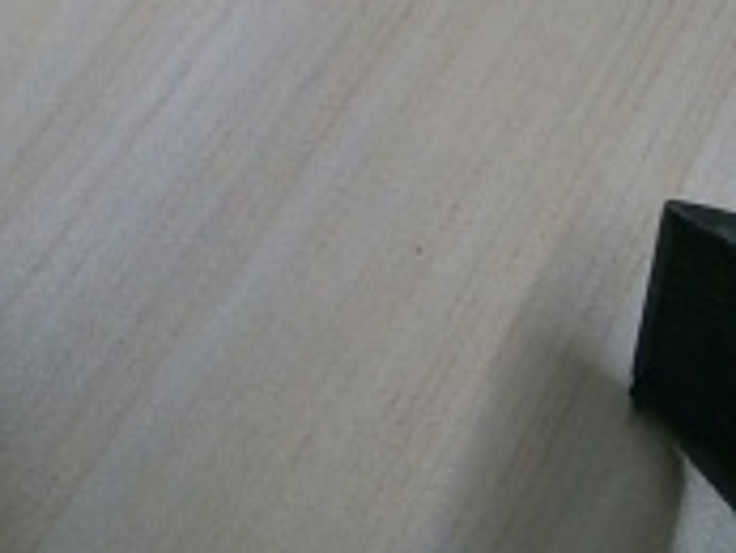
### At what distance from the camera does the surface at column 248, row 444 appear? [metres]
Around 0.103 m.

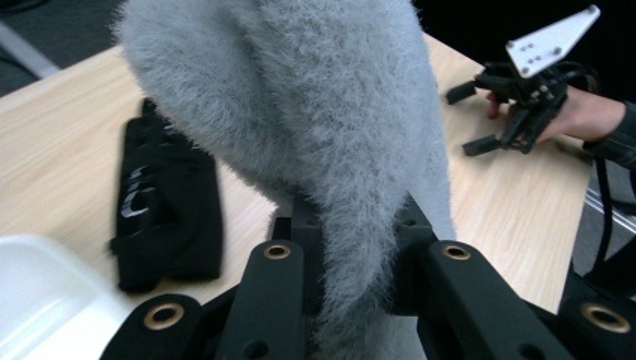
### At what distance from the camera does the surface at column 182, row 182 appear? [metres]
Around 0.321 m.

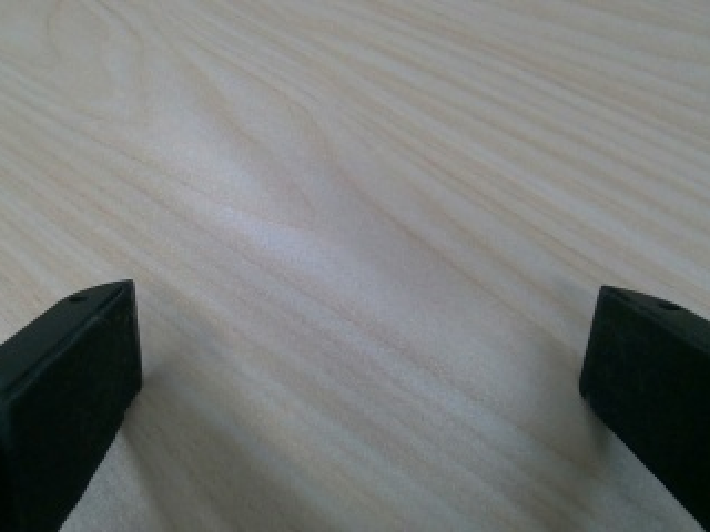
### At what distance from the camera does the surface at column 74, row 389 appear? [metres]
Around 0.060 m.

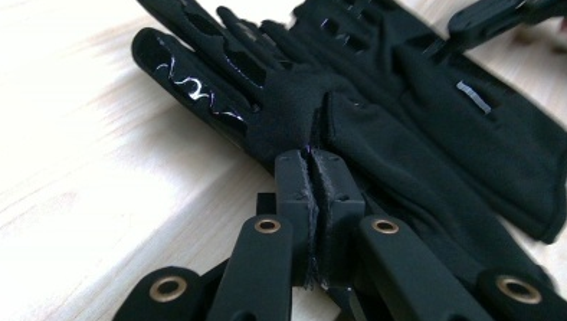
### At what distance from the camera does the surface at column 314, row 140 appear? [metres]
Around 0.125 m.

